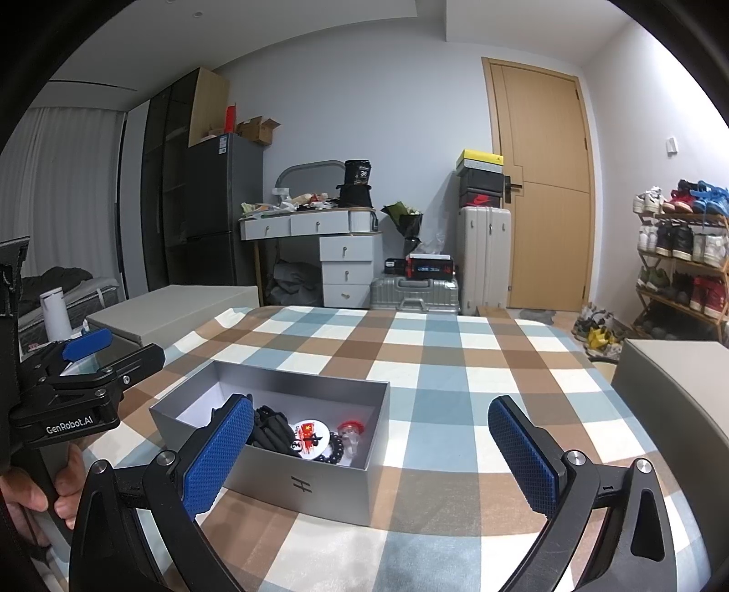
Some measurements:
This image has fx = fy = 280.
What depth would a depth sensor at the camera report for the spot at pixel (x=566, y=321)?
1.7m.

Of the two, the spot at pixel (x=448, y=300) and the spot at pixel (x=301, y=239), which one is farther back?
The spot at pixel (x=301, y=239).

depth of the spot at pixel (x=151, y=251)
2.1m.

